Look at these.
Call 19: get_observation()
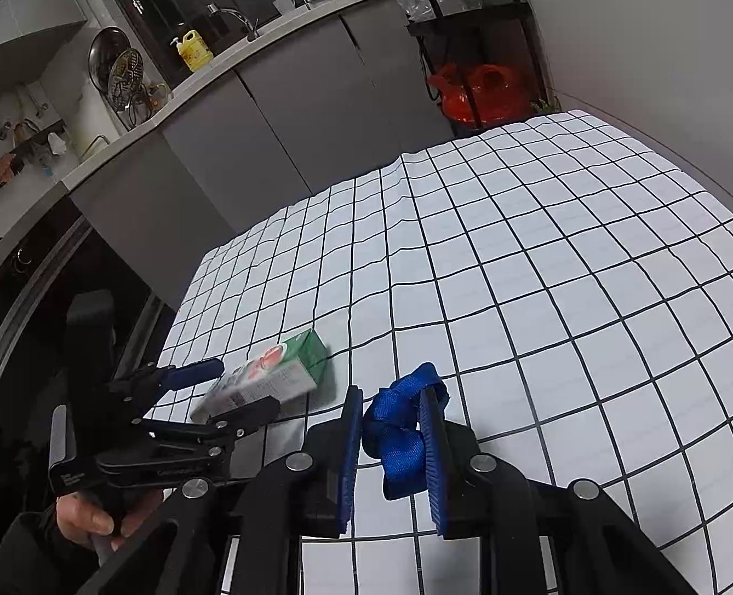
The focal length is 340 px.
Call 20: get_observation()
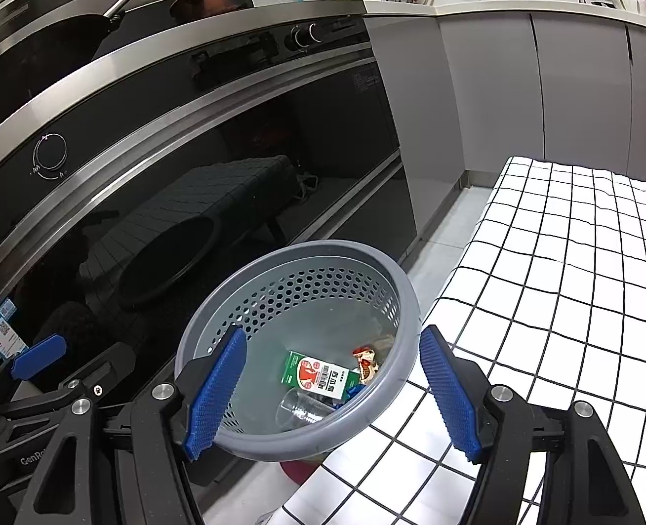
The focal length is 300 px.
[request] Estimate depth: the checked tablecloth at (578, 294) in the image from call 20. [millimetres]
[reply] 217
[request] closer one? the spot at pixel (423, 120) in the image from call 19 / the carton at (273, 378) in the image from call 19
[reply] carton at (273, 378) in the image from call 19
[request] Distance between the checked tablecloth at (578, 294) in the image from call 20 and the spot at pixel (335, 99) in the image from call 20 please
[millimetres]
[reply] 528
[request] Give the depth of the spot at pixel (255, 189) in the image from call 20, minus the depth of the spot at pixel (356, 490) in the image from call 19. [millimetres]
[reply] 287
